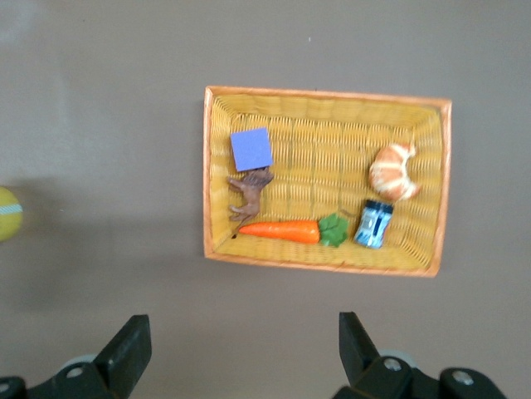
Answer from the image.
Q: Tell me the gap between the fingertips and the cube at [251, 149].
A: 37.7 cm
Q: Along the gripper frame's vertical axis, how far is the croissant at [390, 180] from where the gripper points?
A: up by 5.0 cm
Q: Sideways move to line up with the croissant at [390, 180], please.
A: right by 21.7 cm
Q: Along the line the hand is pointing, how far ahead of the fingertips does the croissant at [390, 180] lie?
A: 37.1 cm
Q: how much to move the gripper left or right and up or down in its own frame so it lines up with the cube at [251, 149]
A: left by 1.1 cm and up by 10.1 cm
